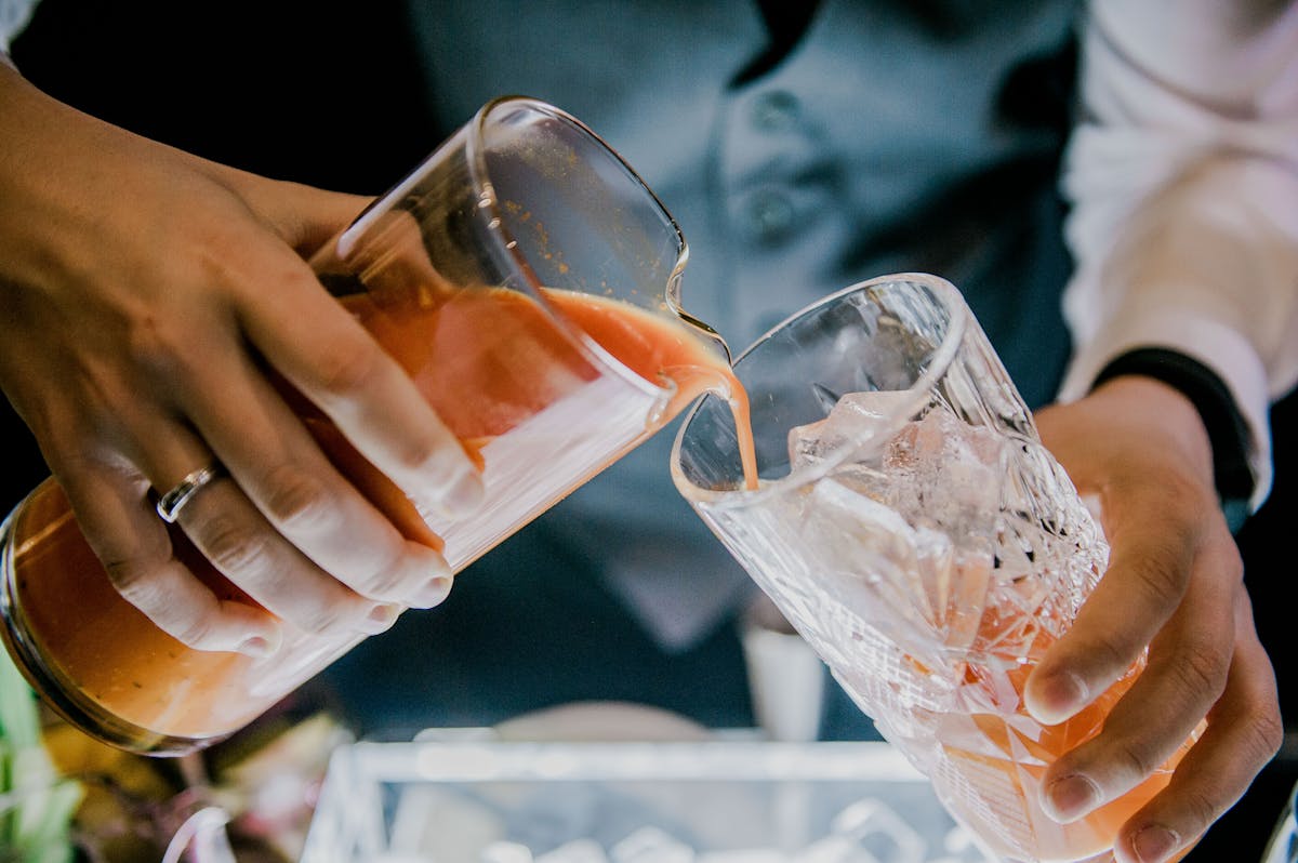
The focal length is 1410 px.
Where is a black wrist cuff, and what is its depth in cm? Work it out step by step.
Position in the image: (1212, 416)
Edges: (1149, 348), (1252, 495)
Apparent size = √((1252 - 1149)² + (495 - 348)²) = 179 px
Actual size ≈ 6.0 cm
Depth = focal length · actual size / apparent size = 1410 · 6.0 / 179 = 47.3 cm
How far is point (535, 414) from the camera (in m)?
0.293
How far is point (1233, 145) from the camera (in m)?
0.554
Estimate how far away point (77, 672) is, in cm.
33.3
